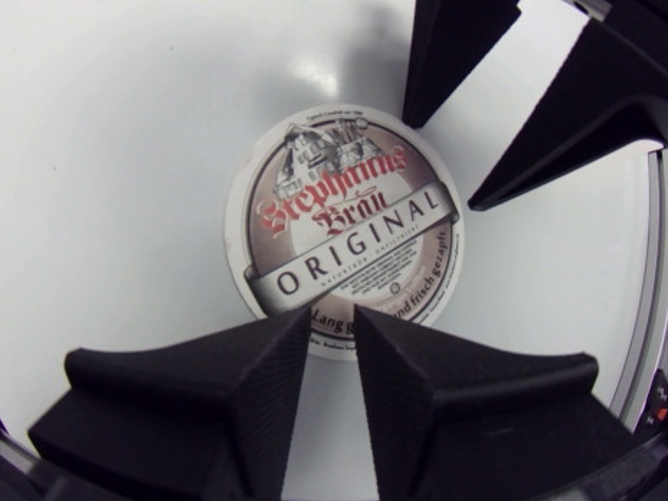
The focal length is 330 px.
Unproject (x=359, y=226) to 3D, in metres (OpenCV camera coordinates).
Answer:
(0.010, -0.009, 0.124)

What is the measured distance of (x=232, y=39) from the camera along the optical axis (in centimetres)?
11.0

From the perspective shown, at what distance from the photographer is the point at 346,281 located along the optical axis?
122 mm

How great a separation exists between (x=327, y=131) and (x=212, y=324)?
8.4 cm

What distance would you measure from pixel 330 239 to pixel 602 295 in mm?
223

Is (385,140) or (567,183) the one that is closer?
(385,140)

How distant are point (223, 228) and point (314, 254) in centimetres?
3.4

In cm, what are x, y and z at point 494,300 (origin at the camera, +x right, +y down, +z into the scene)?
(7.9, 2.5, 14.6)

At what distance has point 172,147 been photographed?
0.103 meters

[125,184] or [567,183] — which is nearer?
[125,184]

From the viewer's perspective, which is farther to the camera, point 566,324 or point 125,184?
point 566,324

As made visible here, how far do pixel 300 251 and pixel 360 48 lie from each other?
9.6 centimetres

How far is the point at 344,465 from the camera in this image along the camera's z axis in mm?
119

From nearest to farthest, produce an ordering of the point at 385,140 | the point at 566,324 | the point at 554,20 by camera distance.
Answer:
the point at 385,140, the point at 566,324, the point at 554,20

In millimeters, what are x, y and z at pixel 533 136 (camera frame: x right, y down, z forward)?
(56, -31, 75)

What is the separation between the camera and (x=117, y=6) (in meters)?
0.092

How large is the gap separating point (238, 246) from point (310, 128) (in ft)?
0.172

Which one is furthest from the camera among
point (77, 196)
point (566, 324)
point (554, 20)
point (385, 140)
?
point (554, 20)

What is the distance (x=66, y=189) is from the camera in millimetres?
89

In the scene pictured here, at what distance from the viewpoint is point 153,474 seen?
0.033 m

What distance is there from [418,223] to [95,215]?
12.6 cm

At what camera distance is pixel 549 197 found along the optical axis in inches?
6.50

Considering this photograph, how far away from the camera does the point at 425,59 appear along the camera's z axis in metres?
0.106
